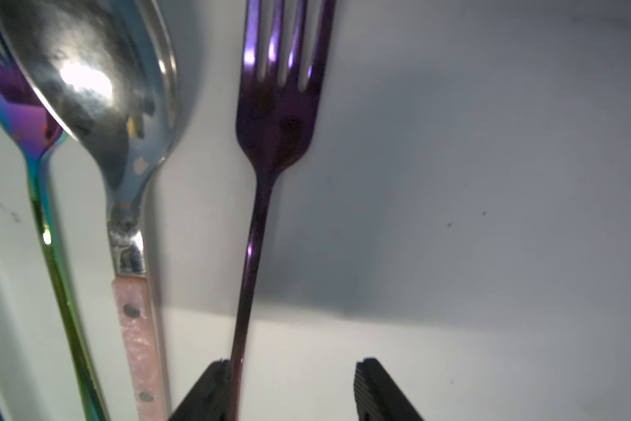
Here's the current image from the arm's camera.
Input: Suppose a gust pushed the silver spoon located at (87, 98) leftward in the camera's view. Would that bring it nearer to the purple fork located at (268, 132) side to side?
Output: no
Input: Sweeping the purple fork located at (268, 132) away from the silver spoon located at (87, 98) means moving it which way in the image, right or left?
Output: right
